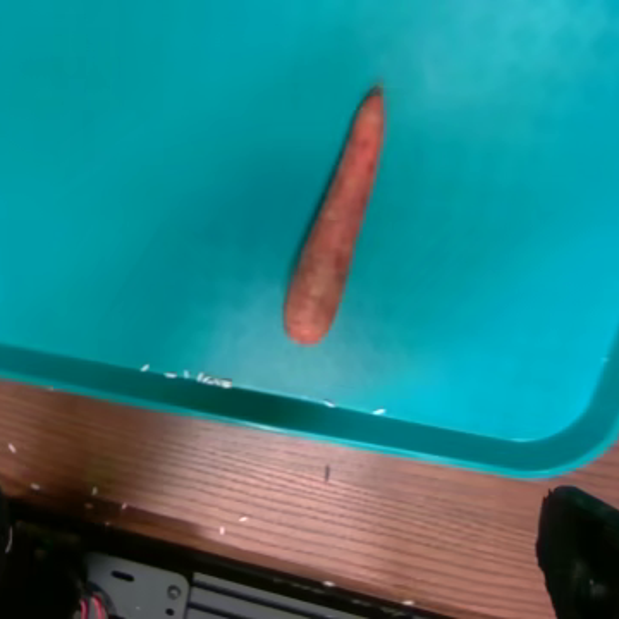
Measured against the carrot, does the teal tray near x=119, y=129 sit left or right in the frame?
left
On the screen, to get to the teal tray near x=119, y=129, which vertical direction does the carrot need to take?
up
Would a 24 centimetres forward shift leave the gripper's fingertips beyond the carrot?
yes
